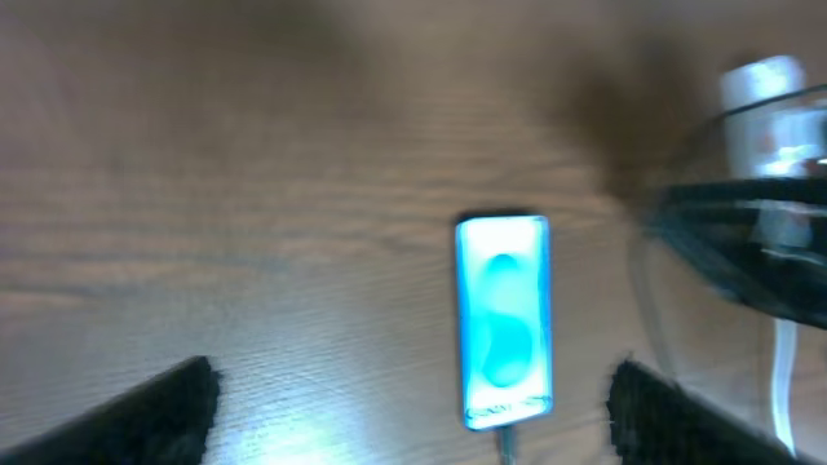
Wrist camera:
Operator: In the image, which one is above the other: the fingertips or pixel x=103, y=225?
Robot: Pixel x=103, y=225
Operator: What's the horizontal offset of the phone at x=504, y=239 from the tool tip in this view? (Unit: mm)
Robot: Right 67mm
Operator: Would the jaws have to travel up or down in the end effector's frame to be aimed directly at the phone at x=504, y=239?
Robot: Down
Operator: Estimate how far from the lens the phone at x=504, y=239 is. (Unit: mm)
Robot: 318mm
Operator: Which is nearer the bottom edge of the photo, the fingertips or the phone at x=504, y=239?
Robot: The fingertips
